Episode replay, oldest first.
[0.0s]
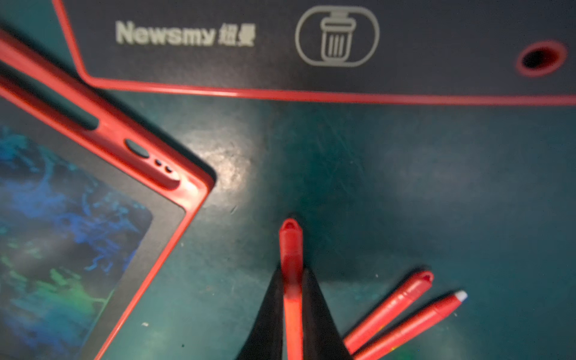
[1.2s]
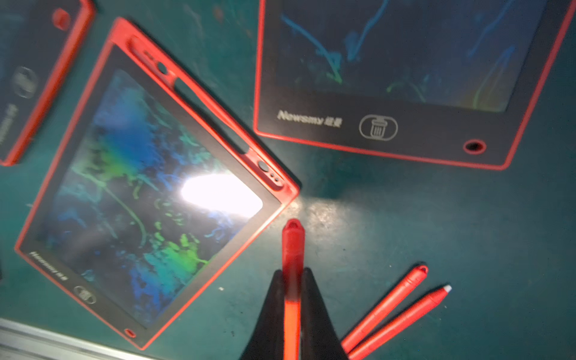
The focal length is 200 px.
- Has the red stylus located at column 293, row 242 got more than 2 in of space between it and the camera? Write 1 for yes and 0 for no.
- 1
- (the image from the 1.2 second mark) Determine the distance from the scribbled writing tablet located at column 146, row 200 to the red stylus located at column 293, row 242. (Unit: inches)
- 5 in
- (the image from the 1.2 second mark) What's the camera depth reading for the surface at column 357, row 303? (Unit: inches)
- 6 in
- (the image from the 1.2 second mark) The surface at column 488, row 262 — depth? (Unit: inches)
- 5 in
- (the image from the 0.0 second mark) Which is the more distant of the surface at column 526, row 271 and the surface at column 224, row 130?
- The surface at column 526, row 271
